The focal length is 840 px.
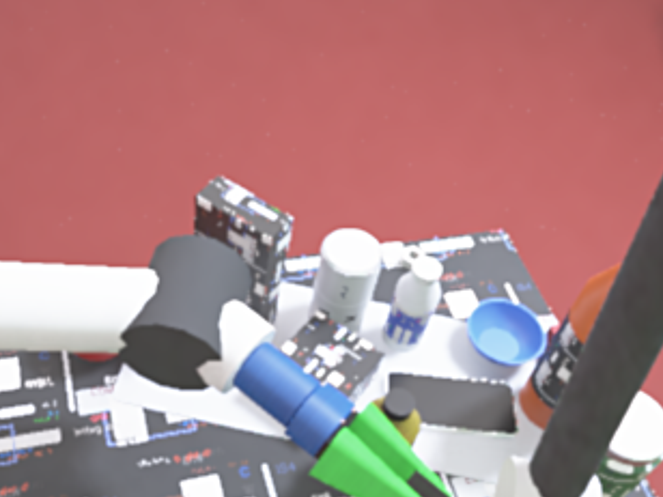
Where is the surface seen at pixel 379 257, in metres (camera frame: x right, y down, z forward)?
(0.051, 0.010, 0.900)

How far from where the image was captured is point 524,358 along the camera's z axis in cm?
97.9

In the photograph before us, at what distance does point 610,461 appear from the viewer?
77.2cm

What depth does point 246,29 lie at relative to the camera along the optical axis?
247.2 cm

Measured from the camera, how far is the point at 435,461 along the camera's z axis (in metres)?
0.880

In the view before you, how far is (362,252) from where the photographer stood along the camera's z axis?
900mm

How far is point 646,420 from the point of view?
0.789m

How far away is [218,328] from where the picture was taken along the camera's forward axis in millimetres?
680

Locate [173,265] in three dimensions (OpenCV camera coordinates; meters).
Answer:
(-0.134, 0.015, 0.701)

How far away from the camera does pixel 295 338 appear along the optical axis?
90.2cm

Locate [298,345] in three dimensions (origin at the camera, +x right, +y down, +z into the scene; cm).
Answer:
(-3.6, 10.5, 89.7)

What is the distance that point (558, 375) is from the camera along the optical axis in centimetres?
87.0
